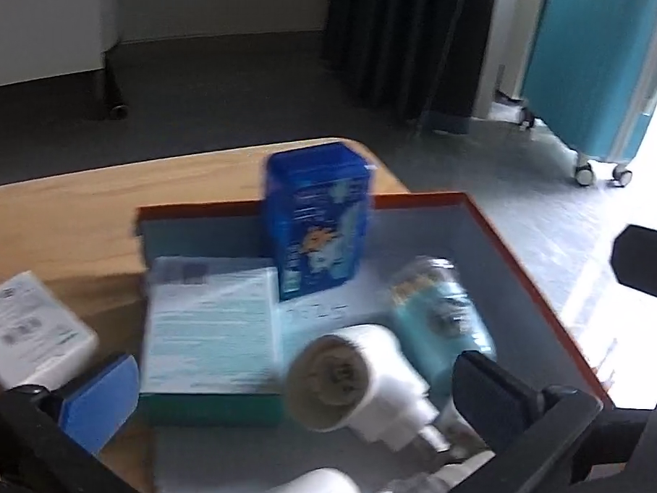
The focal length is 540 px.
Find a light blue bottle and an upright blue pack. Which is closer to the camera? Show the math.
Light blue bottle: at (438, 320), depth: about 27.2 cm
Upright blue pack: at (318, 222), depth: about 30.2 cm
Comparison: 27.2 < 30.2
Closer: light blue bottle
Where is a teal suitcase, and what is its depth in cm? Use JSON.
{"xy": [604, 59], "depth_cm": 109.2}
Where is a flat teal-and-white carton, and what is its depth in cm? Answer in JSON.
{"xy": [213, 342], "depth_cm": 26.0}
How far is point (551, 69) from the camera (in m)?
1.313
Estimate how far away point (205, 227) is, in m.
0.320
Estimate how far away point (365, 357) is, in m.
0.228
